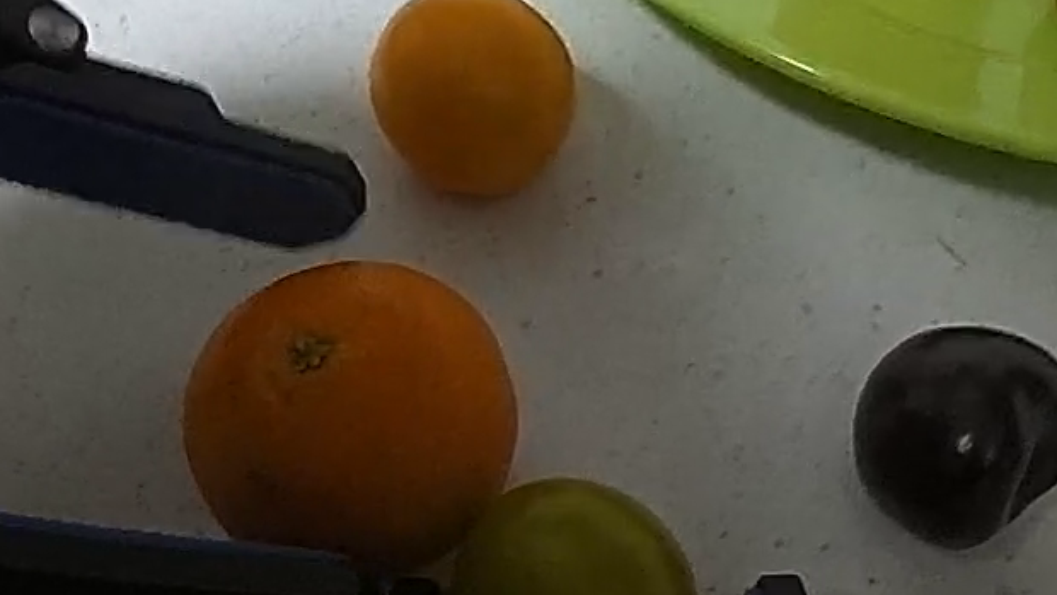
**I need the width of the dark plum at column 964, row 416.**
Around 2.9 cm across.

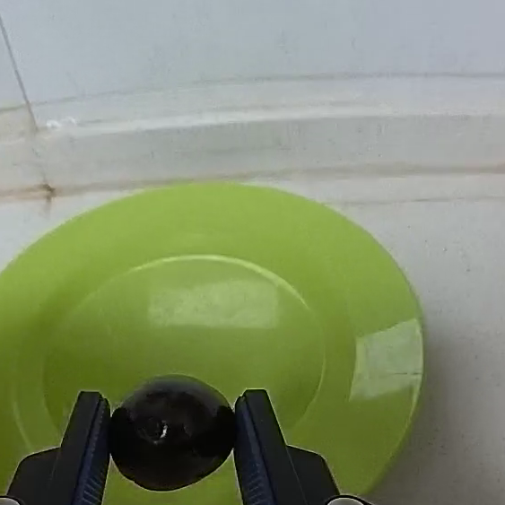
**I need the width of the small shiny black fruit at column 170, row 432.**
Around 2.7 cm across.

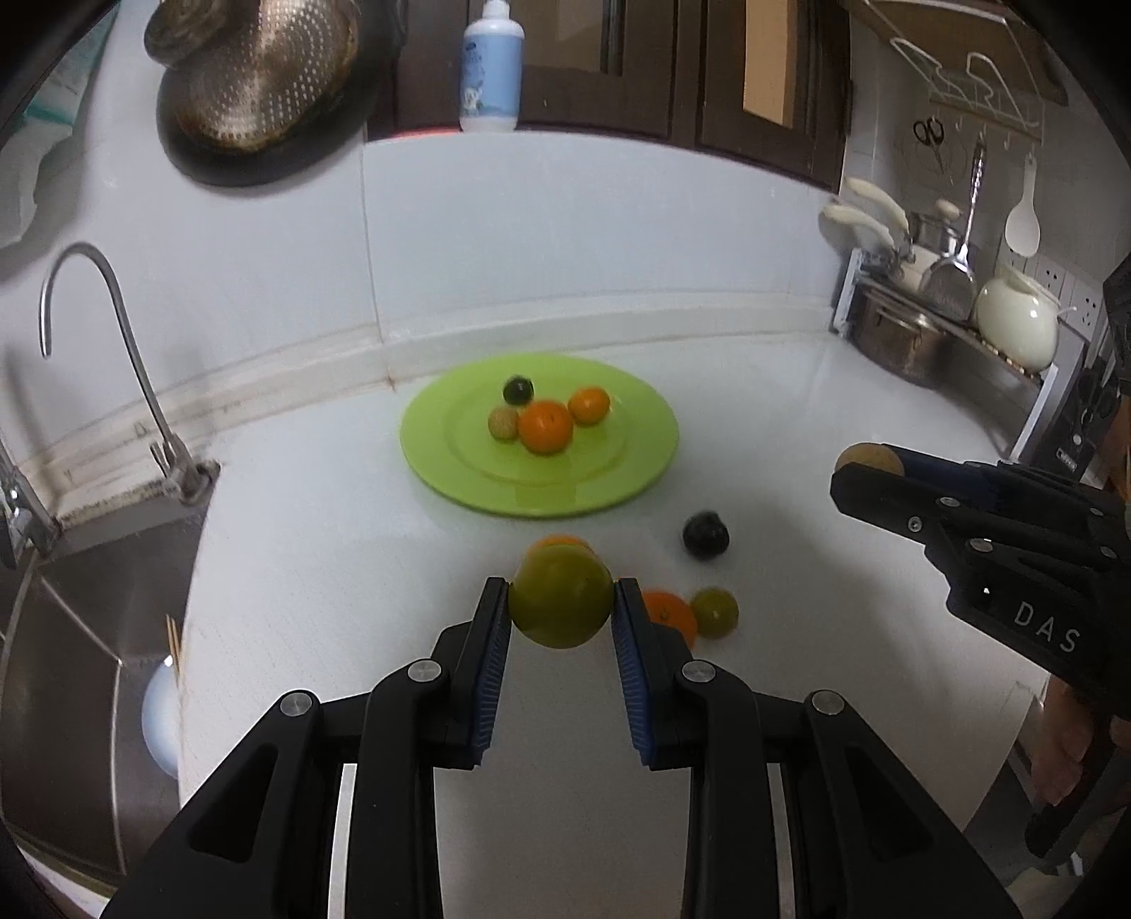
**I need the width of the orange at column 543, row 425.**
Around 3.9 cm across.

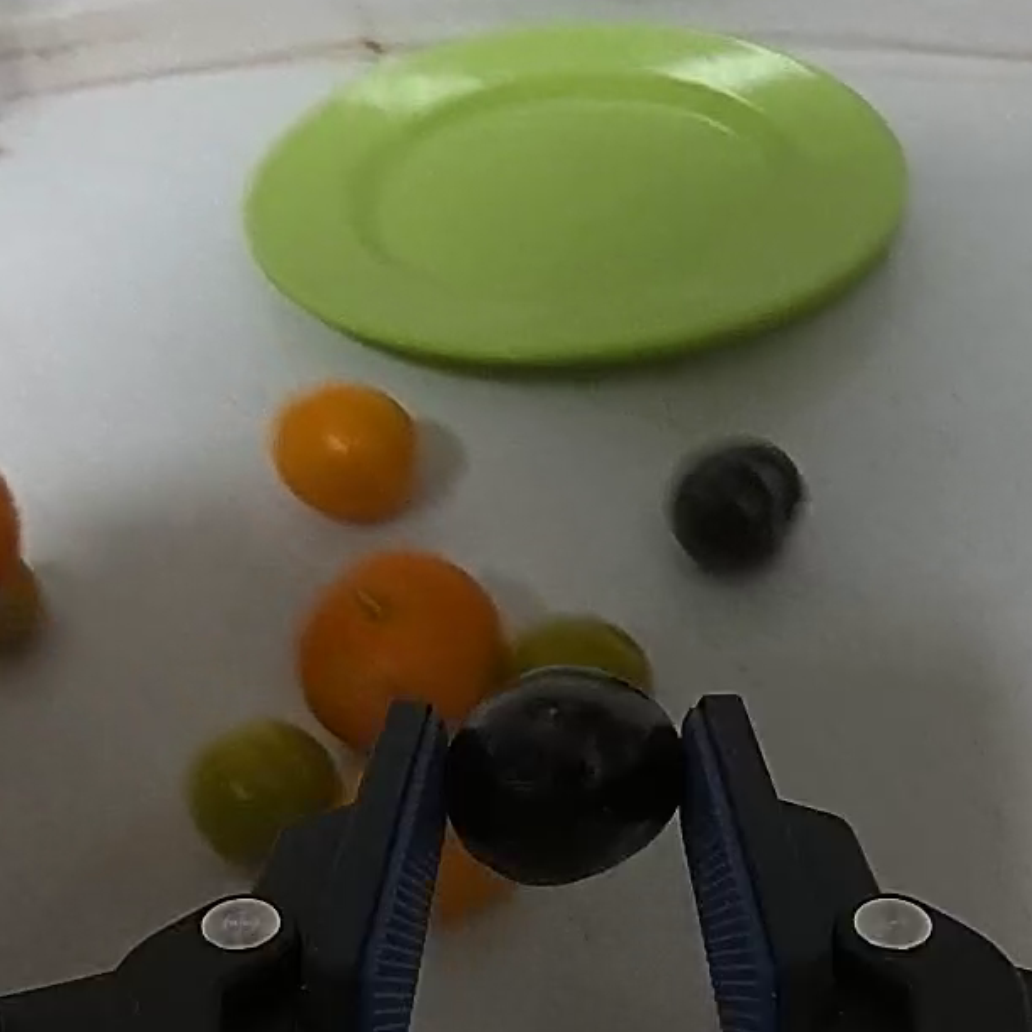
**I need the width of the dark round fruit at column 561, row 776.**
Around 2.8 cm across.

